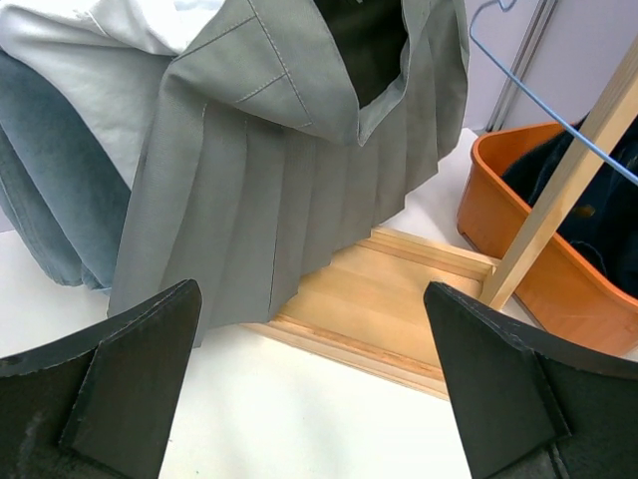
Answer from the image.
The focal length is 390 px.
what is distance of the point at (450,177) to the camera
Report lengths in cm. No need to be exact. Around 85 cm.
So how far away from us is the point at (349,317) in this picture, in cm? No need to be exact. Maybe 59 cm.
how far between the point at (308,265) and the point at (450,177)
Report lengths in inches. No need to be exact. It's about 18 in.
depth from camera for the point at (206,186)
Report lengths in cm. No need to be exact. It's about 32 cm away.
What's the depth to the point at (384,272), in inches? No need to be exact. It's about 26 in away.
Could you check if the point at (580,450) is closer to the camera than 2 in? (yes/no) No.
